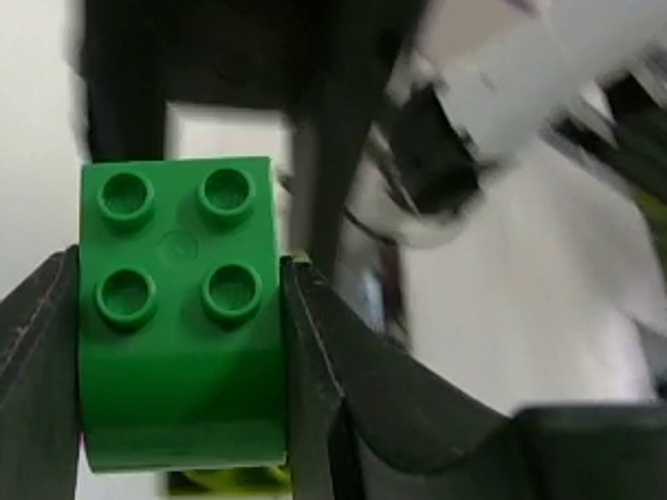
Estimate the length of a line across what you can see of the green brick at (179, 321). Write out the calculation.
True span ≈ 4.9 cm
Opposite edges: (173, 161), (186, 467)
Span in the image = sqrt((186 - 173)^2 + (467 - 161)^2) = 306 px
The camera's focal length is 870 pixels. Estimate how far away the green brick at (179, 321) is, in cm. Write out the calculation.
Distance from the camera = focal length * true span / span in the image = 870 * 4.9 / 306 = 13.9 cm
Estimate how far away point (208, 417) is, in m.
0.132
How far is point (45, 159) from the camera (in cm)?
55.4
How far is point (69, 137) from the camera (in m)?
0.575
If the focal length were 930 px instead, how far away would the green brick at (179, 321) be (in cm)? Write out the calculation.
Distance from the camera = focal length * true span / span in the image = 930 * 4.9 / 306 = 14.9 cm
